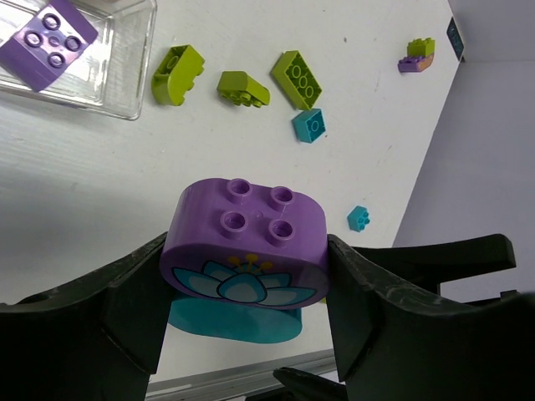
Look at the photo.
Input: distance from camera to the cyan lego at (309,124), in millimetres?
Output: about 404 mm
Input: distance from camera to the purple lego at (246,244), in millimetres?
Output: about 106 mm
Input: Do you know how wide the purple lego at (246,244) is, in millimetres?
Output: about 55 mm
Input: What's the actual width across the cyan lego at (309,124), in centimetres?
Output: about 3.8 cm
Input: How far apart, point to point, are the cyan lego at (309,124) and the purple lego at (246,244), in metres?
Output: about 0.325 m
